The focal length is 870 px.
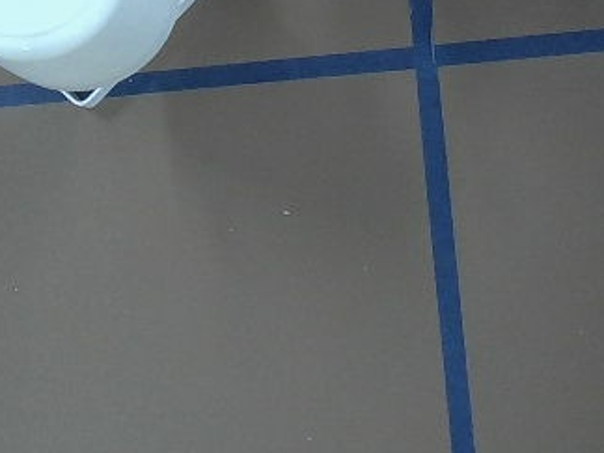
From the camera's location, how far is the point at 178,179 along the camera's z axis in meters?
0.386

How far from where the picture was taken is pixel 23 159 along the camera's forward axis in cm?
38.7

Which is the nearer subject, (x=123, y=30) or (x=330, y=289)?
(x=123, y=30)

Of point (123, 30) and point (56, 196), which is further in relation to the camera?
point (56, 196)

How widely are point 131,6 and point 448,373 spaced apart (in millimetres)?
225

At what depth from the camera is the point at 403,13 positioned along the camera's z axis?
380mm

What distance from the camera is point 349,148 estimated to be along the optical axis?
0.384 meters

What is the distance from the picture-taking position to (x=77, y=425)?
39.3cm

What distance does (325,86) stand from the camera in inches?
15.07

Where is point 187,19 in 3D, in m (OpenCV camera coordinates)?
(-0.052, -0.093, 0.382)

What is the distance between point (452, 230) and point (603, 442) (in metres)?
0.111

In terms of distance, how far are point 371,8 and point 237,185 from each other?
9.9 cm

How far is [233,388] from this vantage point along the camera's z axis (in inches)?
15.39

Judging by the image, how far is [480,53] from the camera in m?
0.381

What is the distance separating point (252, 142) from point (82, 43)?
15.9cm

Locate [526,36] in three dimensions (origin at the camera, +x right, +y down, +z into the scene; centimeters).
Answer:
(9.8, -8.3, 38.0)

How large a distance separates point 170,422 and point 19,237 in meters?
0.107

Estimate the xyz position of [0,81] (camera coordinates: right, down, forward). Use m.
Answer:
(-0.137, -0.066, 0.385)

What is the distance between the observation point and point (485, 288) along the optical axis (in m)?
0.386

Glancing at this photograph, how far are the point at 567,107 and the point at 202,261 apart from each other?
174 mm
